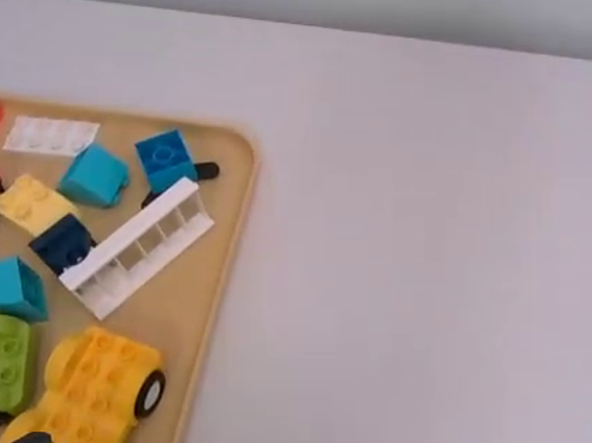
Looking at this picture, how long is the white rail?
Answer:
about 96 millimeters
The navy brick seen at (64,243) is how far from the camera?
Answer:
about 334 millimeters
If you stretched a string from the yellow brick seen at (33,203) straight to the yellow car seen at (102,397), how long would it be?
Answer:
about 145 millimeters
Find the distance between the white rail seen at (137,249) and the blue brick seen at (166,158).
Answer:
about 73 millimeters
